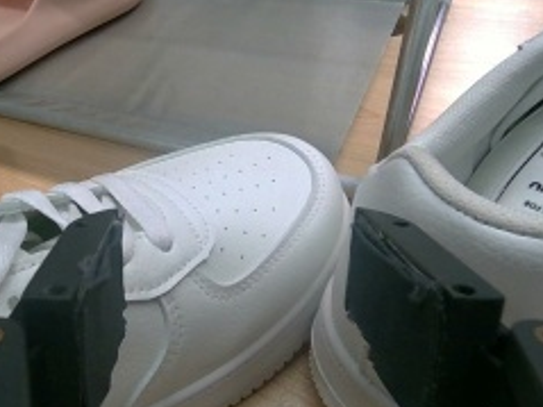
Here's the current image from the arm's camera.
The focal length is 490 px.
I'm trying to tell which is farther from the camera, the spot at (x=157, y=389) or the spot at (x=337, y=160). Use a full sentence.
Answer:
Of the two, the spot at (x=157, y=389) and the spot at (x=337, y=160), the farther is the spot at (x=337, y=160).
Estimate the distance from the camera to the spot at (x=294, y=276). (in centimeters) Use a full sentence.
Answer:
The image puts the spot at (x=294, y=276) at a depth of 17.5 cm.
Determine whether the spot at (x=273, y=405) or the spot at (x=119, y=30) is closer to the camera. Use a full sentence.
Answer:
Comparing the spot at (x=273, y=405) and the spot at (x=119, y=30), the smaller distance from the camera belongs to the spot at (x=273, y=405).
what depth is the spot at (x=94, y=208) at
(in centimeters) Use a full sentence.
Answer:
From the viewpoint of this photo, the spot at (x=94, y=208) is 15.3 cm away.
Checking: how far is the spot at (x=421, y=369) from my camera right now in centimeters? Use a full sentence.
Answer:
Measured from the camera, the spot at (x=421, y=369) is 7.9 cm away.
